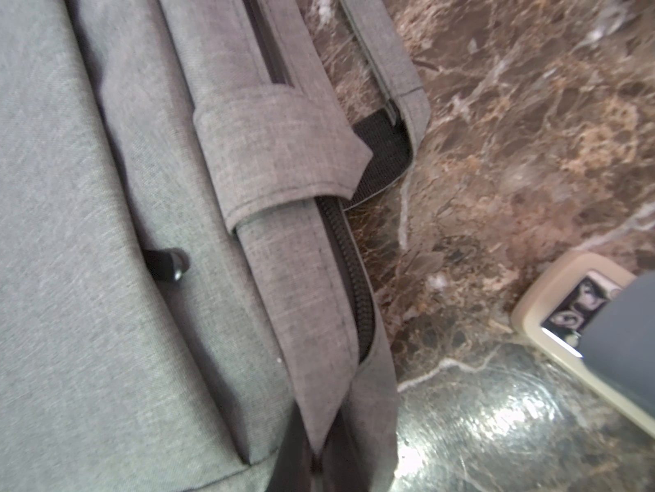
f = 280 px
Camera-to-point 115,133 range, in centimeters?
10.1 centimeters

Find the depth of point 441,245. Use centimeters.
13.5 centimeters

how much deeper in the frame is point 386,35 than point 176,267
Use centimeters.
5.2 centimeters

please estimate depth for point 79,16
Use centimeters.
11.9 centimeters

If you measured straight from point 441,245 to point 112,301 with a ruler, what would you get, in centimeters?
13.8 centimeters

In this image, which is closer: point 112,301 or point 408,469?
point 112,301

